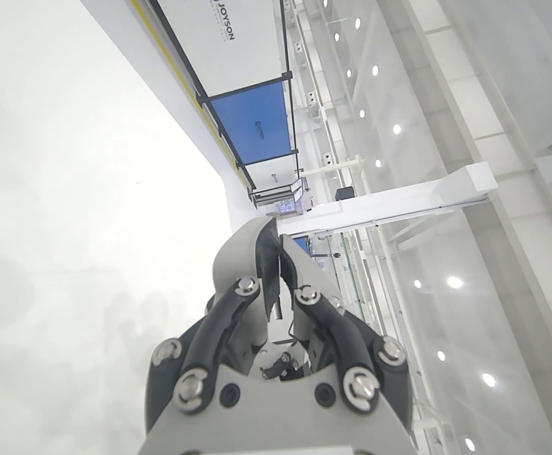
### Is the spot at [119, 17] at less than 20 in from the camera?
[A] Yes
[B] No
B

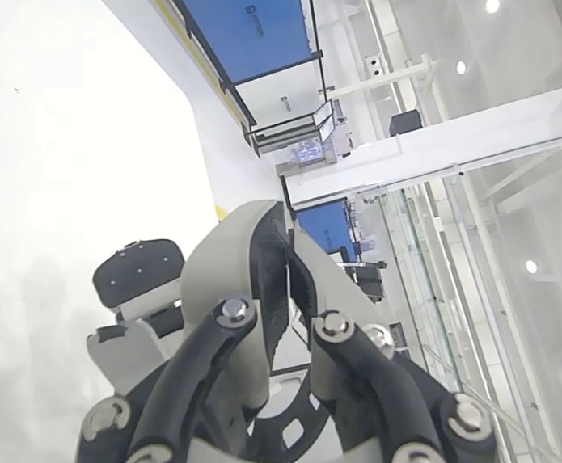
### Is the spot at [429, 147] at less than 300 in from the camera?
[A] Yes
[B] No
A

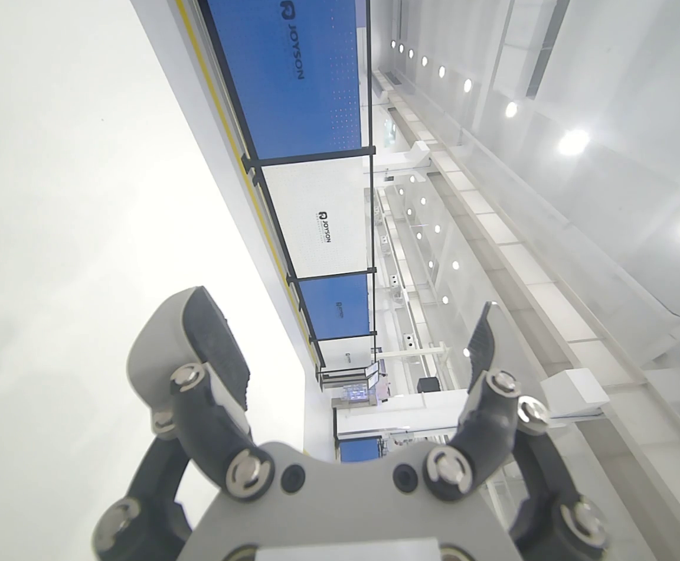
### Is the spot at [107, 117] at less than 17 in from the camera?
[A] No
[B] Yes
B

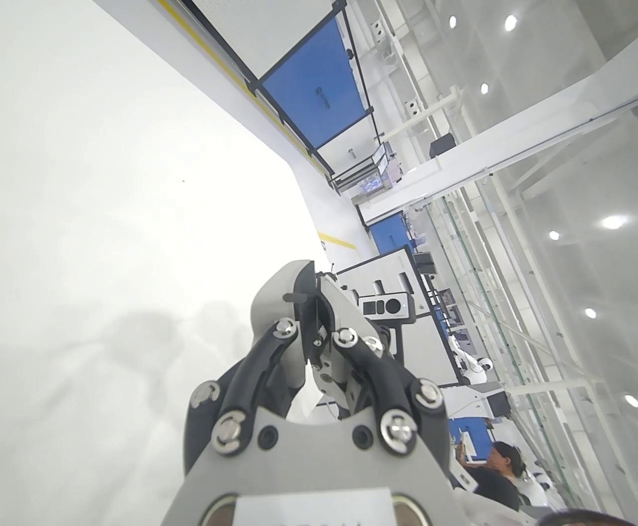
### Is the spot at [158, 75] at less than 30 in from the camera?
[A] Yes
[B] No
A

